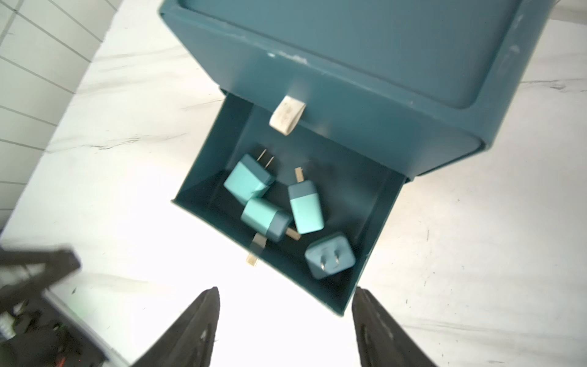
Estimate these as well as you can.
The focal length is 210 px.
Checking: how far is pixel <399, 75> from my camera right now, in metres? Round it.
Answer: 0.10 metres from the camera.
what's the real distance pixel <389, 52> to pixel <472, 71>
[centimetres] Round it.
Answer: Close to 4 centimetres.
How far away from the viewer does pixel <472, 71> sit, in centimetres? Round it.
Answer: It's about 9 centimetres away.
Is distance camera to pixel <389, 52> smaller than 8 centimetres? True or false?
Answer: false
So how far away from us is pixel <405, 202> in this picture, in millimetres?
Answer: Somewhere near 288 millimetres.
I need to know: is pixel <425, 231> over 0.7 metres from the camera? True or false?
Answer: false
